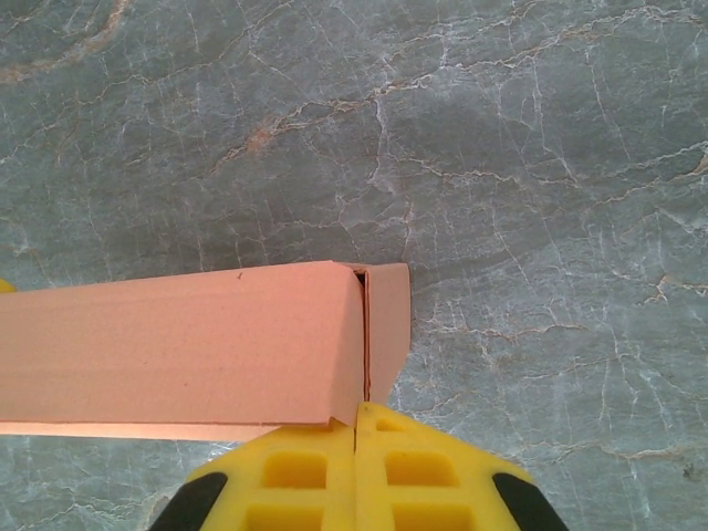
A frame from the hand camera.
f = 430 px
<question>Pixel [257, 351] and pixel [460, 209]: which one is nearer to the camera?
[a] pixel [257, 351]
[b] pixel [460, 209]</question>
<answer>a</answer>
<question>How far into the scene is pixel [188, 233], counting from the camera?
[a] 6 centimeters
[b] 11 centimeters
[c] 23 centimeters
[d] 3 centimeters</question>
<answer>c</answer>
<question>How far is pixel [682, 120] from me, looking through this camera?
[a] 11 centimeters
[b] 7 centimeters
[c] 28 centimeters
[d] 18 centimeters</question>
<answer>d</answer>
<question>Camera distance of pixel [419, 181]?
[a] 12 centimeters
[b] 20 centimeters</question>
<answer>b</answer>
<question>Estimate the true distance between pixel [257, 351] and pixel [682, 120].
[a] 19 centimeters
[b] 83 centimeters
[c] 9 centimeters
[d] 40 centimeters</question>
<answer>a</answer>
